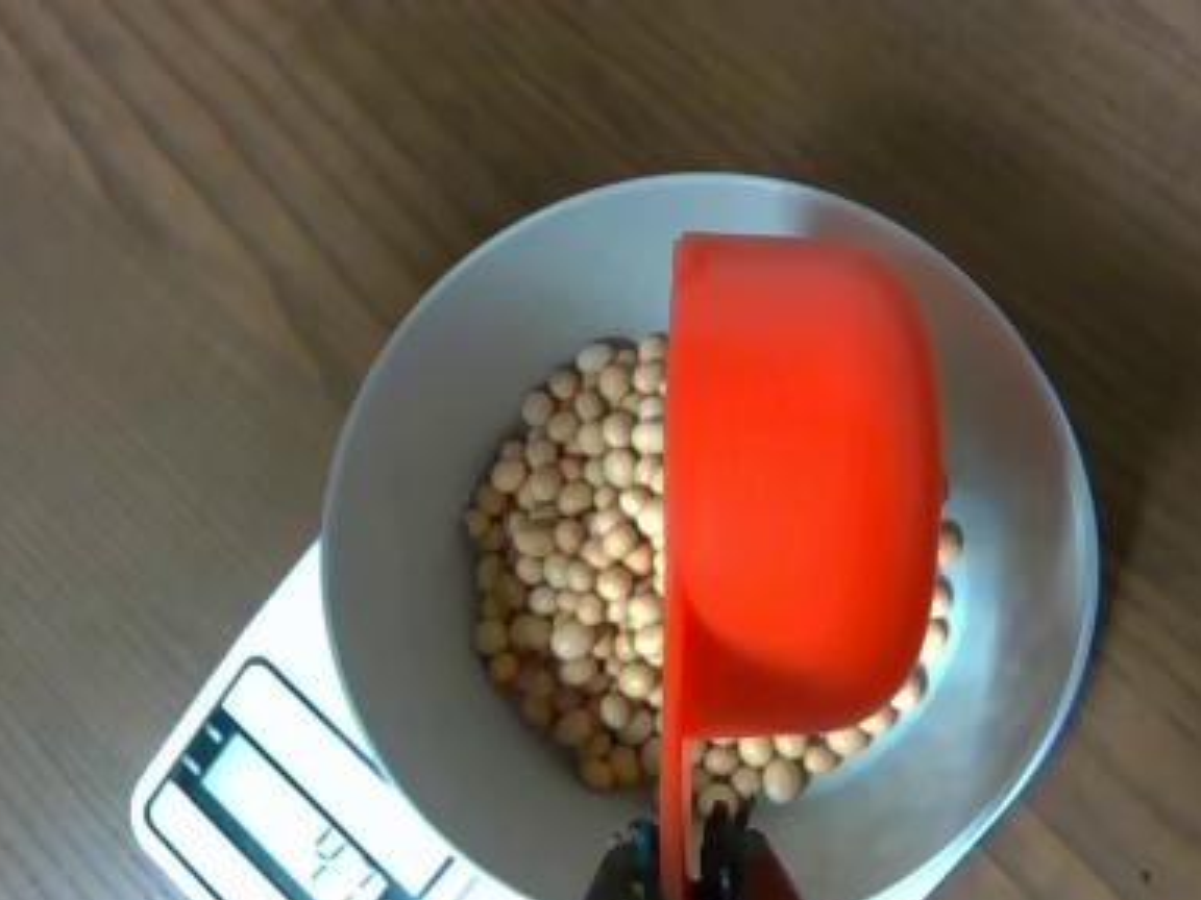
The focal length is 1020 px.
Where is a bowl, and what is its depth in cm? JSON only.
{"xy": [561, 282], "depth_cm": 17.7}
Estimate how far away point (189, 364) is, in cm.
27.0
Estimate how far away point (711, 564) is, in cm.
9.6
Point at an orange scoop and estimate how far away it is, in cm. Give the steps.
Position in the image: (799, 410)
Opposite edges: (666, 577), (932, 580)
Apparent size = sqrt((932 - 666)^2 + (580 - 577)^2) = 266 px
Real size: about 2.7 cm
Depth = focal length * real size / apparent size = 1020 * 2.7 / 266 = 10.4 cm
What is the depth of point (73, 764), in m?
0.269
